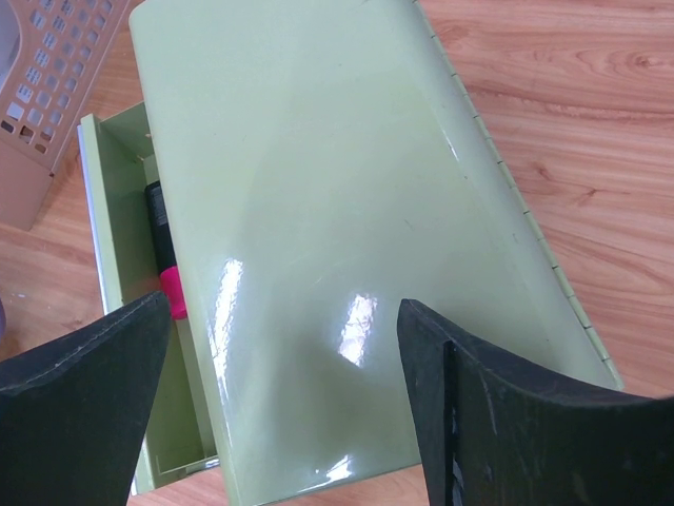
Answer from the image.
* **nearer the camera, the spot at <375, 85> or the spot at <499, 459>:** The spot at <499, 459>.
* **the spot at <245, 22> depth:** 225 millimetres.
* **nearer to lens (the spot at <13, 348> / the spot at <501, 442>):** The spot at <501, 442>.
* **range to the spot at <214, 117>:** 219 millimetres.
* **the spot at <127, 188> camera range:** 304 millimetres.
* **the spot at <13, 348>–the spot at <214, 117> distance:** 356 millimetres.
